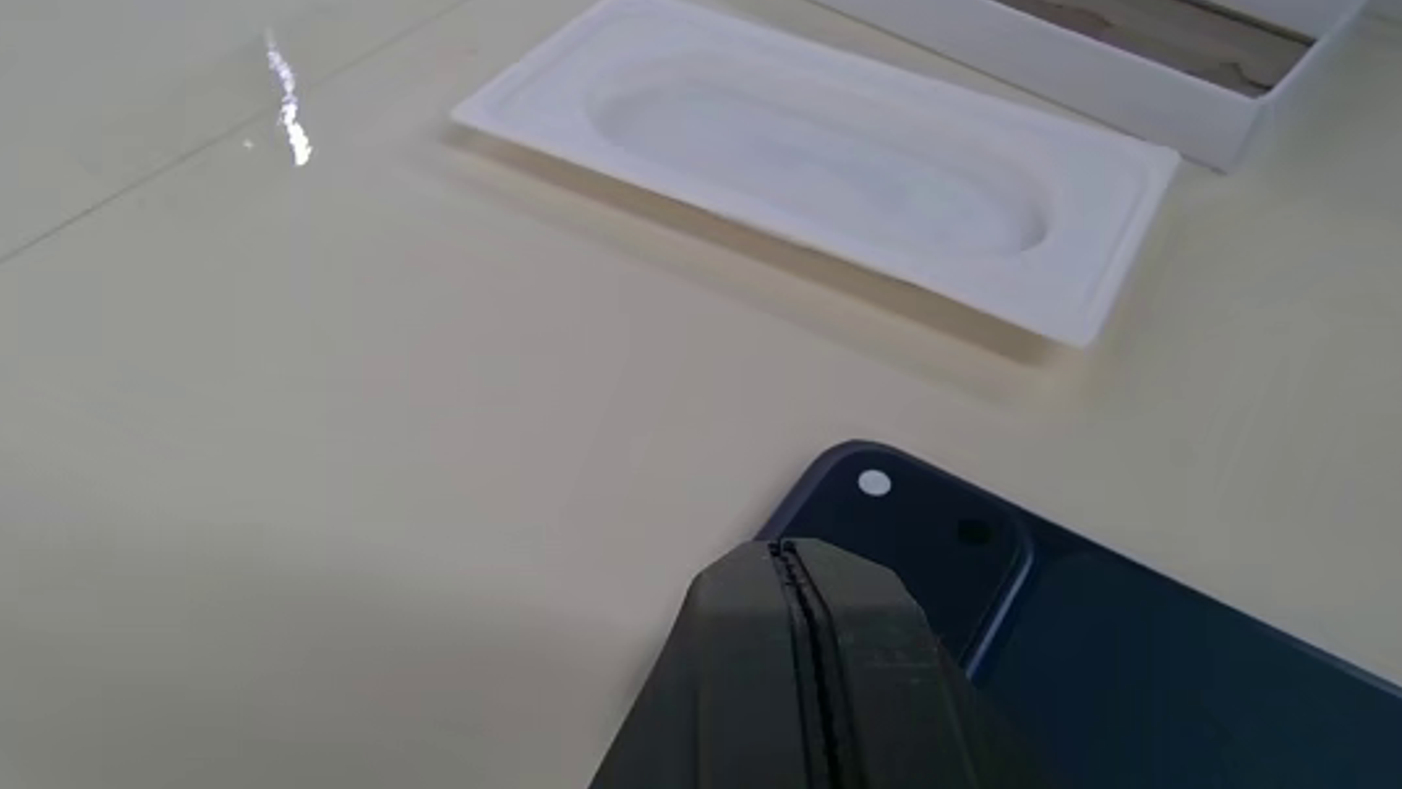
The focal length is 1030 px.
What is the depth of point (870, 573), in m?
0.084
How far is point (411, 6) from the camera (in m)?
0.312
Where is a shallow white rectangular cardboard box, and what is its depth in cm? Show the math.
Pixel: (1009, 207)
Opposite edges: (550, 41), (1136, 253)
Span in the image = sqrt((1136 - 550)^2 + (253 - 41)^2) = 623 px
Physical span ≈ 17.1 cm
Depth = focal length * physical span / span in the image = 1030 * 17.1 / 623 = 28.3 cm
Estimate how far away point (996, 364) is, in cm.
22.6
